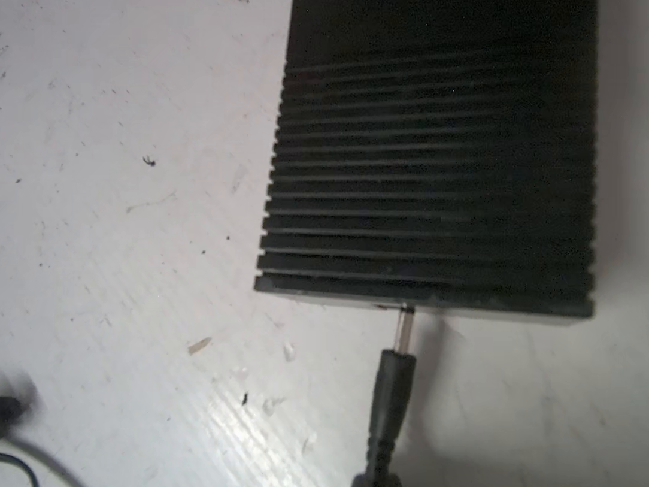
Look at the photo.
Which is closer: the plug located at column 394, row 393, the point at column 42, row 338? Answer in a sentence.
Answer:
It looks like the plug located at column 394, row 393 is nearer.
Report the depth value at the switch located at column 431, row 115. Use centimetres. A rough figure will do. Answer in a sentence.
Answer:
It's 8 cm away.
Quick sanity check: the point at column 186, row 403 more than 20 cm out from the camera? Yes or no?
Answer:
no
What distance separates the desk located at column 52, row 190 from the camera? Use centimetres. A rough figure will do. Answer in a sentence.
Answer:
The camera is 16 cm from the desk located at column 52, row 190.
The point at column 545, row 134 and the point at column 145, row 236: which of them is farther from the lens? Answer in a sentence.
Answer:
My answer is the point at column 145, row 236.
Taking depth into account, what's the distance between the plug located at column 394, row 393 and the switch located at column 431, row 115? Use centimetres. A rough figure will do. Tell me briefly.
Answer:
Around 6 cm.
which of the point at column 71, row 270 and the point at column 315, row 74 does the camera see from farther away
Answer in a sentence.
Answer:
The point at column 71, row 270, it's more distant.
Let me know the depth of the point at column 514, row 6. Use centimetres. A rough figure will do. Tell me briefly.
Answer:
Maybe 8 cm.
